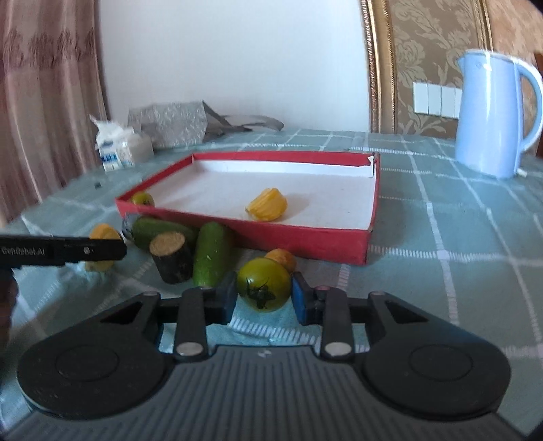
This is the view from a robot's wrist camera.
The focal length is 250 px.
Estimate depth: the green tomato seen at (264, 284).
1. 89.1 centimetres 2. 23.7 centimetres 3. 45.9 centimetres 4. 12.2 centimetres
4.
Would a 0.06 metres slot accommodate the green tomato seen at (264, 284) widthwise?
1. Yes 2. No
1.
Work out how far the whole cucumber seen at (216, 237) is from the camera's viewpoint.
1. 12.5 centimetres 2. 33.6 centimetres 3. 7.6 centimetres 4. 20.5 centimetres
4.
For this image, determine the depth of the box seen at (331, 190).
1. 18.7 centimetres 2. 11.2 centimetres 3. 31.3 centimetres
3.
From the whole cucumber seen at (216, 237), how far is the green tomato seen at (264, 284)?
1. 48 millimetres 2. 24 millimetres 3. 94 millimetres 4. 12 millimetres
3.
